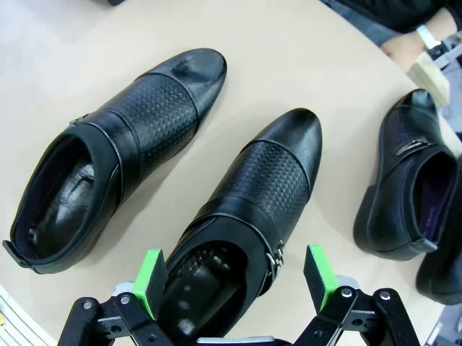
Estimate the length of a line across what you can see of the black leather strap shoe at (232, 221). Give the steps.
Real size ≈ 6.9 cm
Opposite edges: (206, 203), (281, 255)
Size in pixels = √((281 - 206)² + (255 - 203)²) = 91 px
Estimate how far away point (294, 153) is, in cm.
23.0
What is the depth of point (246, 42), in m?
0.293
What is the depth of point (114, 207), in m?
0.190
